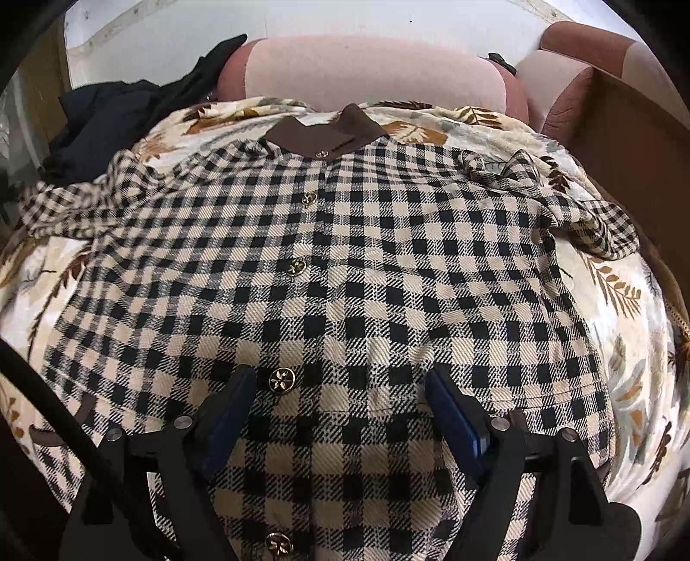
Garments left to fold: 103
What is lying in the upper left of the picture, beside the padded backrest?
It is a crumpled piece of black fabric.

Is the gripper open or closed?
The gripper is open, with its two fingers spread apart.

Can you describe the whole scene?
A black-and-cream checked garment with a brown collar and metallic buttons is spread out on a leaf-patterned cloth. Pink and brown padded furniture stands behind it, with dark fabric bunched up to the left. Two dark gripper fingers reach in from the bottom of the view.

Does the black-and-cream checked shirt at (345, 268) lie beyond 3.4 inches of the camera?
yep

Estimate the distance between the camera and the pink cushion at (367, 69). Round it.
Roughly 17 inches.

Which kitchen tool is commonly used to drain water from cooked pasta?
A colander

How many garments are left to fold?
103 garments

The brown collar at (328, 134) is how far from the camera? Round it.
Roughly 13 inches from the viewpoint.

